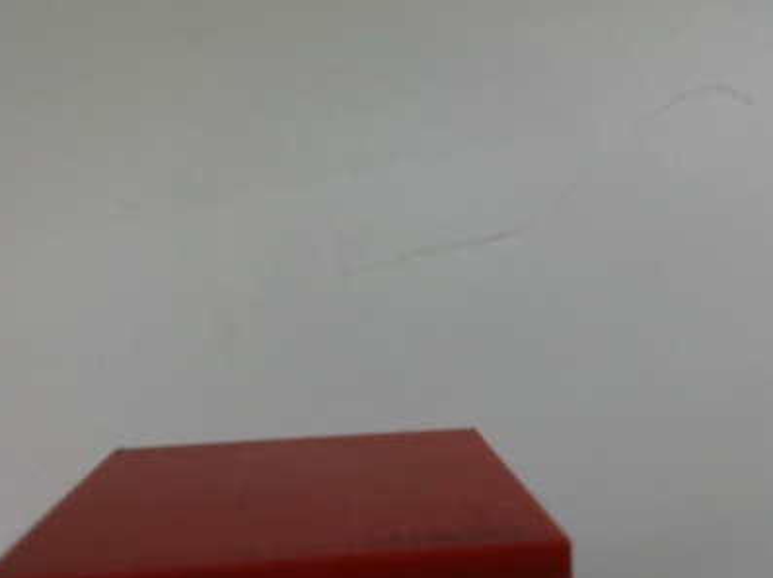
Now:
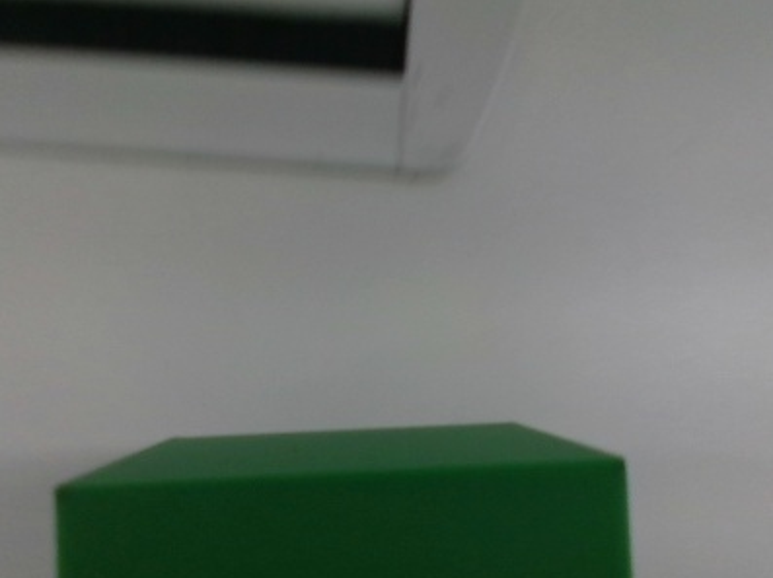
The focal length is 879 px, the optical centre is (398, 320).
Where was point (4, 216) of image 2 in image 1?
out of view
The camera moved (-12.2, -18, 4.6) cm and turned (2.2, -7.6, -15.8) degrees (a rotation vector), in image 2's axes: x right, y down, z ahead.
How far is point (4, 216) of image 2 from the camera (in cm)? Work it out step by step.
Match in image 1: out of view, so can't triangulate
Estimated depth ≈ 17.1 cm
